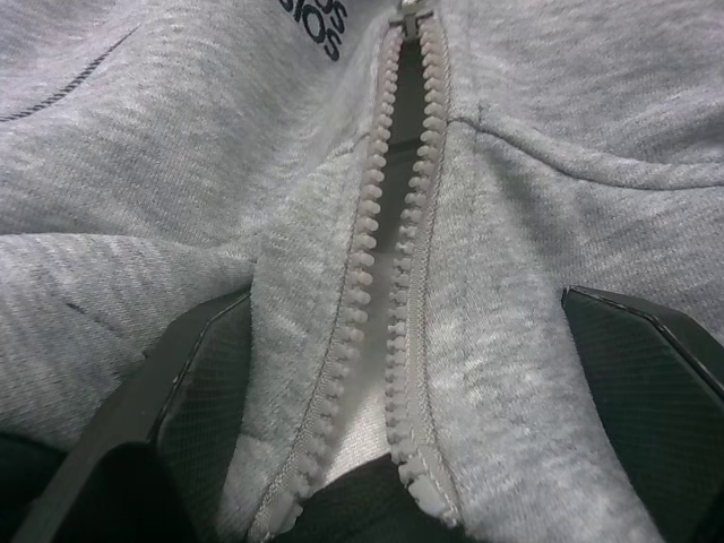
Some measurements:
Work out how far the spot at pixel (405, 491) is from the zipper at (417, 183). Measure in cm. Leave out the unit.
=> 5.7
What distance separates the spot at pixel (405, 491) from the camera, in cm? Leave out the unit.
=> 6.6
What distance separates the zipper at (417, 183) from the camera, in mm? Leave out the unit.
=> 92
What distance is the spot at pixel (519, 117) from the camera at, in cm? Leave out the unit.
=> 10.2
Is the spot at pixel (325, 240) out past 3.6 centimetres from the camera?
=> Yes
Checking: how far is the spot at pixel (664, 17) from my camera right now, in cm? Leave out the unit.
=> 10.5
